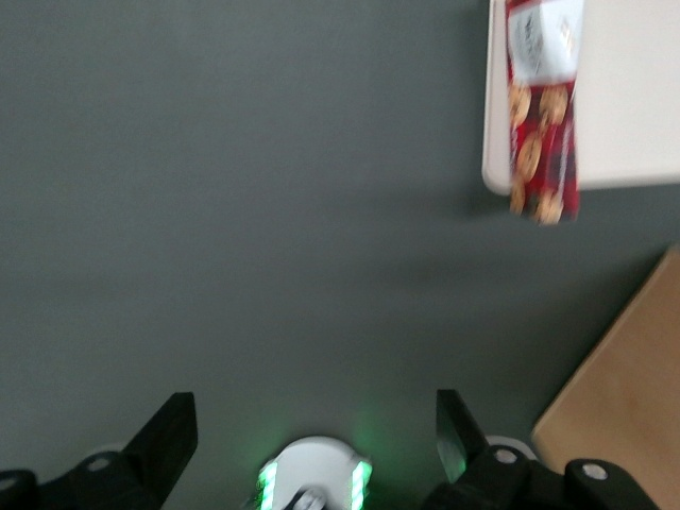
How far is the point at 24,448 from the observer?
2.357 ft

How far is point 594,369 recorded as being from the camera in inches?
23.47

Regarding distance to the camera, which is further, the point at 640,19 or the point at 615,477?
the point at 640,19

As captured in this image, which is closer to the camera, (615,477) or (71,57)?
(615,477)

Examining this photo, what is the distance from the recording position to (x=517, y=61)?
44.5 cm

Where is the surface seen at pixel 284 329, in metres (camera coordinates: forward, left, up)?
(0.616, 0.088, -0.104)

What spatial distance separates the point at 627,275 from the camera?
575mm

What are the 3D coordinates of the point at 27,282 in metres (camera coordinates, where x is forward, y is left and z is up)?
(0.587, 0.453, -0.031)

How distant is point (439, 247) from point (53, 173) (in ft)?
1.680

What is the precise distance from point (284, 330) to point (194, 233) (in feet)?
0.627

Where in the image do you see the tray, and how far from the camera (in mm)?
[626, 96], 485 mm

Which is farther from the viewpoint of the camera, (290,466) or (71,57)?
(290,466)

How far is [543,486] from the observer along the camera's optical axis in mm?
99

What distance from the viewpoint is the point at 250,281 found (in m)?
0.584

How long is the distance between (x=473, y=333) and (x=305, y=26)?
1.530ft

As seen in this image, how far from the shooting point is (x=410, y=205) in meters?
0.538

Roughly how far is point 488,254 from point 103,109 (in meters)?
0.523

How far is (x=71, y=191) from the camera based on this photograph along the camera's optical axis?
53.4 cm
